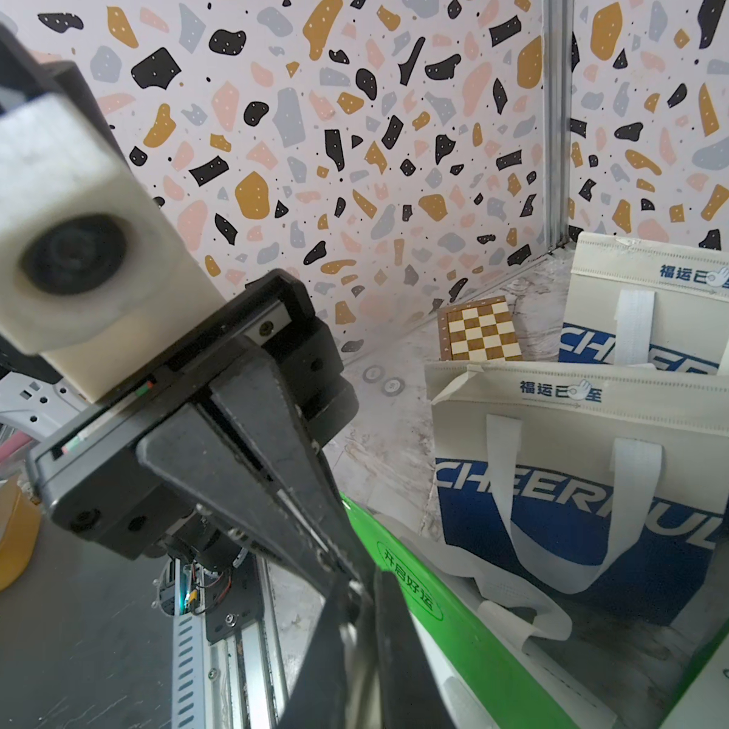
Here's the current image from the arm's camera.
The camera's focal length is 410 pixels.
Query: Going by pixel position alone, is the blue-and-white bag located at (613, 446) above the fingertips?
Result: Yes.
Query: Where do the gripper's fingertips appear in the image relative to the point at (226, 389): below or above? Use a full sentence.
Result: The gripper's fingertips appear below the point at (226, 389) in the image.
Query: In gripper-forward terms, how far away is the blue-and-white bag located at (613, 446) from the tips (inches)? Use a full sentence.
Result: The fingertips would draw even with the blue-and-white bag located at (613, 446) after a forward move of 6.4 inches.
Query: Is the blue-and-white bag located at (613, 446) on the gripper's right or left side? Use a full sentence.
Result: To grasp the blue-and-white bag located at (613, 446), the jaws have to slide right.
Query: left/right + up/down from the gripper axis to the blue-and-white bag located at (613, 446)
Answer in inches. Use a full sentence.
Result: It's 6.6 inches to the right and 3.3 inches down in the gripper's frame.
